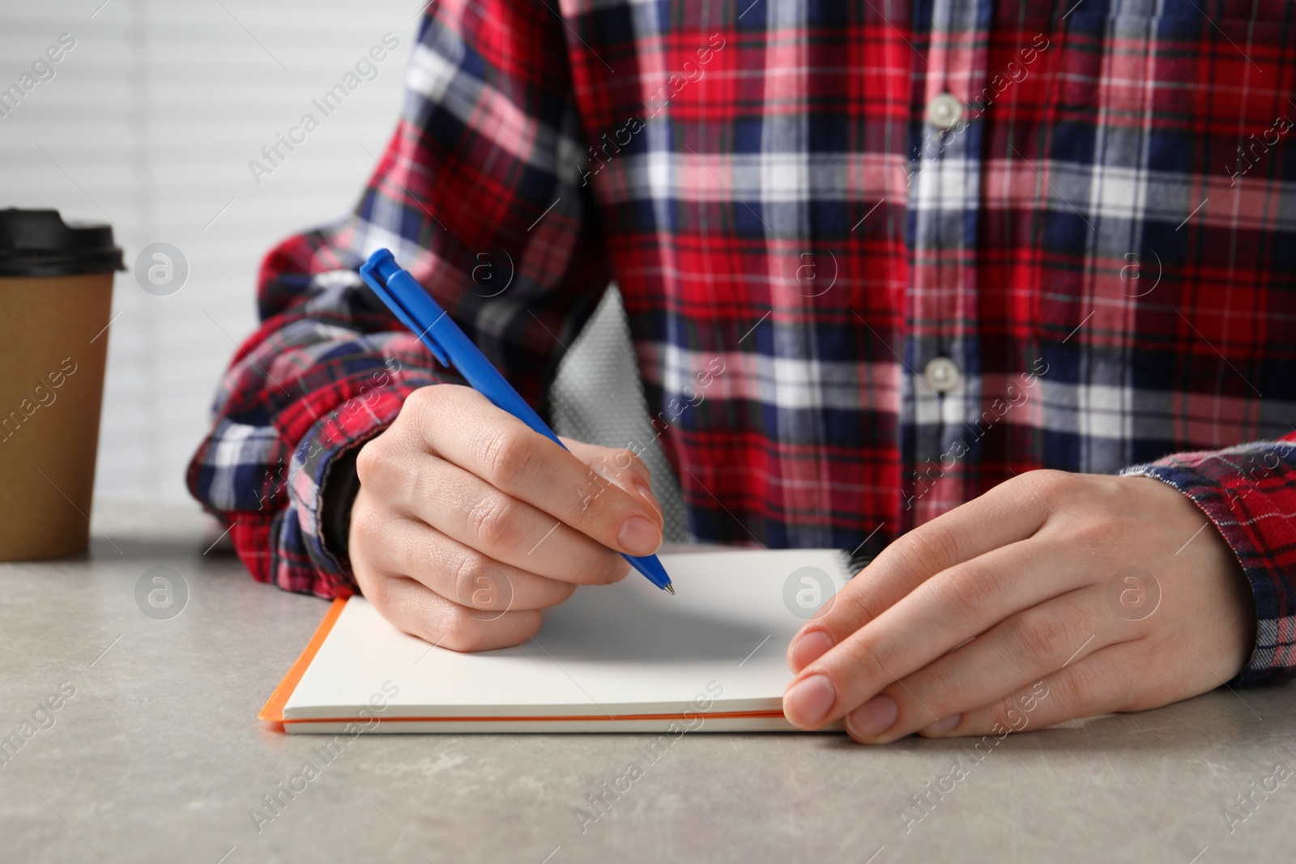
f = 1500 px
Input: Distance of the blue ballpoint pen @ (466, 360) from the lens? Answer in a sentence.
Output: The blue ballpoint pen @ (466, 360) has a depth from the camera of 17.6 inches.
Input: Is the spot at pixel (1213, 46) at a shallower depth than the notebook? (Y/N)
Output: N
Input: What distance is the pen clip from the camera at? Answer in a sentence.
Output: The pen clip has a depth from the camera of 17.5 inches.
Input: Depth estimate for the spot at pixel (1016, 122), please. Answer in a sentence.
Output: Relative to the camera, the spot at pixel (1016, 122) sits at a depth of 22.4 inches.
Input: What's the camera's distance to the spot at pixel (888, 716)? Answer in a sentence.
Output: The spot at pixel (888, 716) is at a depth of 15.1 inches.
Input: How far from the camera would you say the spot at pixel (1050, 87) is? Answer in a sentence.
Output: From the lens, the spot at pixel (1050, 87) is about 22.3 inches away.
Input: Between the notebook @ (581, 658) and the blue ballpoint pen @ (466, 360), what's the distance? Answer in a sentence.
Output: The distance from the notebook @ (581, 658) to the blue ballpoint pen @ (466, 360) is 3.8 inches.
